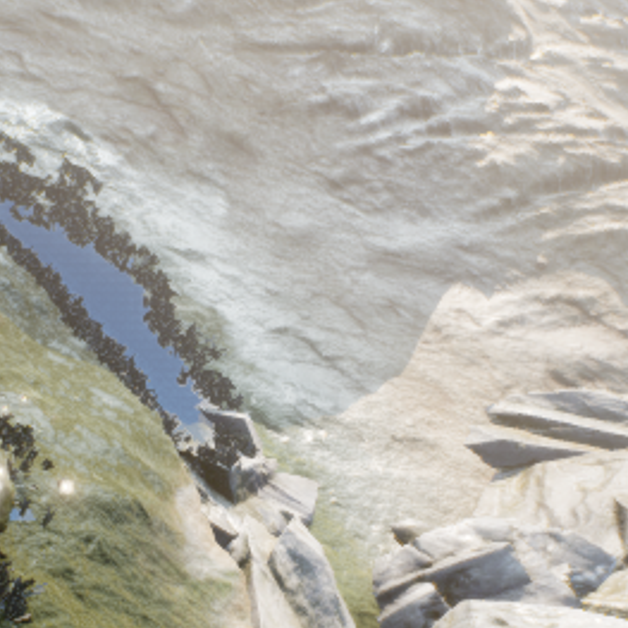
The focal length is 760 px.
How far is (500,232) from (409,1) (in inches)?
717

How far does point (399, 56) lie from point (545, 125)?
825cm

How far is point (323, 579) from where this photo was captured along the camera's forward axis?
12985 millimetres

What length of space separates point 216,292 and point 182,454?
8.45 metres

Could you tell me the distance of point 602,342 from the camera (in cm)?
3001

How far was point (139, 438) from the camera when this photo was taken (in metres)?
13.2

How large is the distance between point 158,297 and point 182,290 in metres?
1.88

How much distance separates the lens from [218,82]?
32.9 metres

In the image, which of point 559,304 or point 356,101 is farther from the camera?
point 356,101

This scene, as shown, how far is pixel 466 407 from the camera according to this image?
23.9 m

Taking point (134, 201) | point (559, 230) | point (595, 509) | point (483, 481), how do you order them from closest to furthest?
point (595, 509) < point (483, 481) < point (134, 201) < point (559, 230)

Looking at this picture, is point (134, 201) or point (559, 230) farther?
point (559, 230)

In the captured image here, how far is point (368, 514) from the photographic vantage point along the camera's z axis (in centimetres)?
1714

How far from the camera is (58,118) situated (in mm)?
25401

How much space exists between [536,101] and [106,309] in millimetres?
32081

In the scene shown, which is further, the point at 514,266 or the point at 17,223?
the point at 514,266

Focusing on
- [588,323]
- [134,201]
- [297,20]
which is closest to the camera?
[134,201]

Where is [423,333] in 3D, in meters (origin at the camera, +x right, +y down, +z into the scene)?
(3.63, 0.84, 26.81)

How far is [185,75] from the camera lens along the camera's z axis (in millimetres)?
31845

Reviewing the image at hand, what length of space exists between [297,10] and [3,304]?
29.8 meters

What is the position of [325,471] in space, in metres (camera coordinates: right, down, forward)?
(0.22, 3.80, 17.80)

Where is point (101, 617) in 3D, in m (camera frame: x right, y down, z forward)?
(-2.69, 3.83, 8.98)

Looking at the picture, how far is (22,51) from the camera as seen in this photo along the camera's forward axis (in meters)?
27.4
